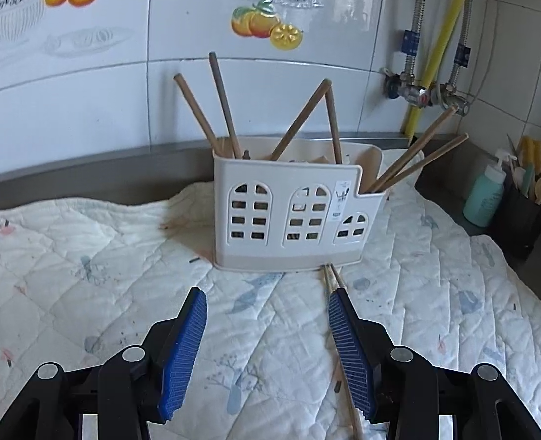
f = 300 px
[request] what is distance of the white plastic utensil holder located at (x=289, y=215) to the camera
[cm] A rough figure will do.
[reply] 32 cm
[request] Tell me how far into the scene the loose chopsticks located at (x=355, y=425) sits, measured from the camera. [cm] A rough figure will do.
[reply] 21 cm
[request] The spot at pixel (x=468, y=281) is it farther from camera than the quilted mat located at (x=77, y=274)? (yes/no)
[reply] Yes
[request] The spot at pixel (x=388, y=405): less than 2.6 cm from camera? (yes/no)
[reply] No
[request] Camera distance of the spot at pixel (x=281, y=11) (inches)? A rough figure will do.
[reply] 13 in
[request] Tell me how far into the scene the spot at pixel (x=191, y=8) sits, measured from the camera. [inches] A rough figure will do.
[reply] 11 in
